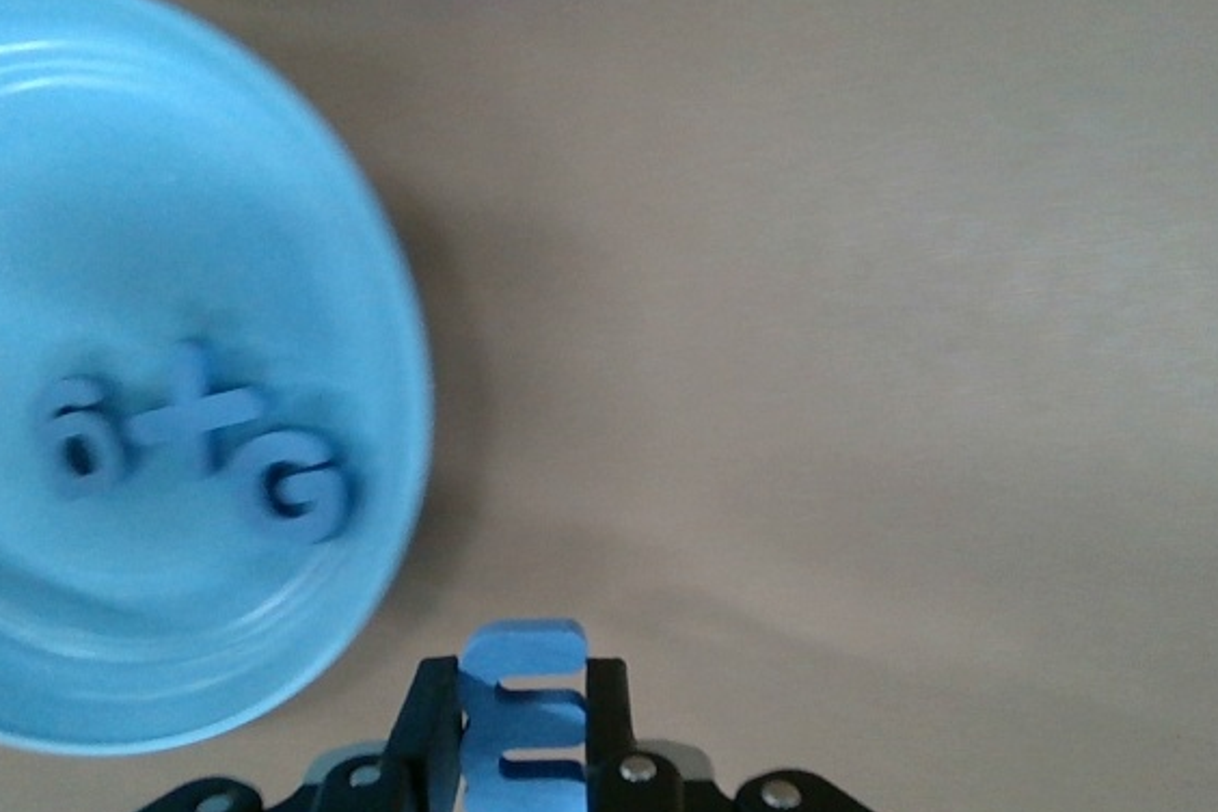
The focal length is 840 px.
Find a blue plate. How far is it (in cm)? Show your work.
Location: (156, 398)
Edges: (156, 3), (156, 748)
Apparent span = 748 - 3 = 745 px
Actual span ≈ 18.9 cm
Depth = focal length * actual span / apparent span = 840 * 18.9 / 745 = 21.3 cm
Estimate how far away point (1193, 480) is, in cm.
21.3
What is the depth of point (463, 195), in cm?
21.7
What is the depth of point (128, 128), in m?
0.218
